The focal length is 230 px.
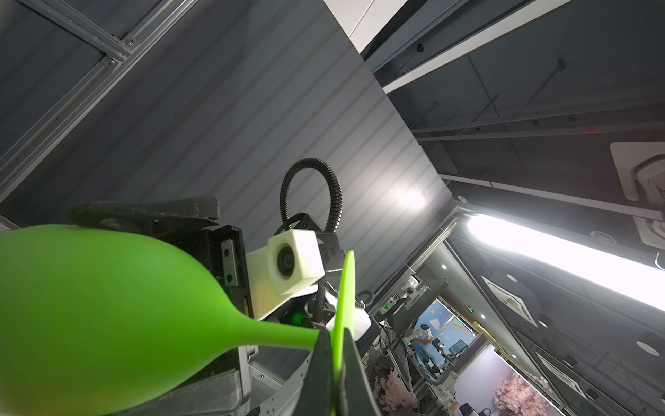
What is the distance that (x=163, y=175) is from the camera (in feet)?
2.127

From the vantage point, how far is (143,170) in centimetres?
63.3

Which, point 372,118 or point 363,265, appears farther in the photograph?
point 363,265

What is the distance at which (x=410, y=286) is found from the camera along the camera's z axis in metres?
0.900

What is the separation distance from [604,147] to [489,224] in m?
2.473

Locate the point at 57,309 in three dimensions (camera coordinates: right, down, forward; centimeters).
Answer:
(-9.4, 3.2, 7.9)

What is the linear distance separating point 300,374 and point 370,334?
183mm

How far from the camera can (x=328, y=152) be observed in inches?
29.37

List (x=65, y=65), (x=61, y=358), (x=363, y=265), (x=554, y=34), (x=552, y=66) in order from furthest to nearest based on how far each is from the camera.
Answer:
(x=552, y=66) > (x=554, y=34) > (x=363, y=265) > (x=65, y=65) > (x=61, y=358)

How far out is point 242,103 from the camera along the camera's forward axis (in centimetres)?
65.8

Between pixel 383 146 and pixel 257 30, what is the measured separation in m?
0.480

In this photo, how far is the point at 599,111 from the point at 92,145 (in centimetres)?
325.5

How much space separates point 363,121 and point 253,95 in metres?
0.340

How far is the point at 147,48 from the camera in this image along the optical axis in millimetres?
577

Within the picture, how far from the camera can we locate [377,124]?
0.766m

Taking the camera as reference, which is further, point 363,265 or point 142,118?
point 363,265

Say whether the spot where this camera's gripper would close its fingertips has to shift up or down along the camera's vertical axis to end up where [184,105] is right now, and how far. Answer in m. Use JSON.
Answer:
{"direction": "up", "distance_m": 0.310}

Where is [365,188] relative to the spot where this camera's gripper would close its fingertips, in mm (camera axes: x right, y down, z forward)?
(114, -115, 711)

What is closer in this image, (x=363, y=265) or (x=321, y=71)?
(x=321, y=71)

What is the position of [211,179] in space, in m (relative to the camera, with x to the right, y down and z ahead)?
(-0.353, -0.080, 0.679)

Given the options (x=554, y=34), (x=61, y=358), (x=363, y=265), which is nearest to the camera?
(x=61, y=358)

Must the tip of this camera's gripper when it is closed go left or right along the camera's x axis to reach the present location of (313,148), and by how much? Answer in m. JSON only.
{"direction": "left", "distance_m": 0.060}

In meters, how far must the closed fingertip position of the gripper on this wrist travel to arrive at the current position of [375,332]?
0.556

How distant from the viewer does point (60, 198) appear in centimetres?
60.3

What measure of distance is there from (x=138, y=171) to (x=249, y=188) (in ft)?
0.937

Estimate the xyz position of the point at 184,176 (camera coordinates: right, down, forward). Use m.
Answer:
(-0.421, -0.085, 0.661)

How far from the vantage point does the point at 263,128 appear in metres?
0.685
